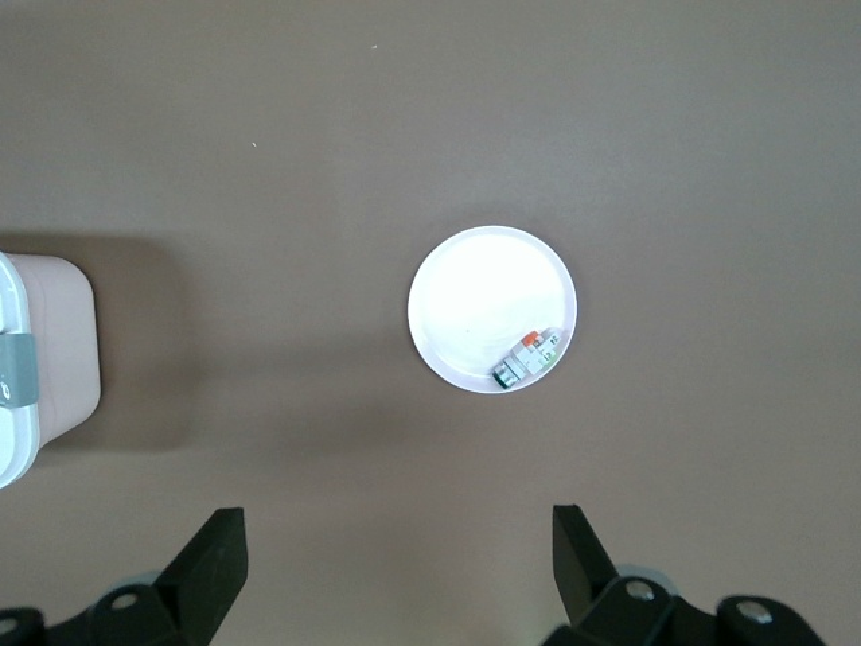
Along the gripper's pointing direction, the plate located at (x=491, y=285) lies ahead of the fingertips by 42.3 centimetres.
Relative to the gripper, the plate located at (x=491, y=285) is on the right.
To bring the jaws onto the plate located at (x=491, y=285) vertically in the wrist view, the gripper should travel 5.4 centimetres up.
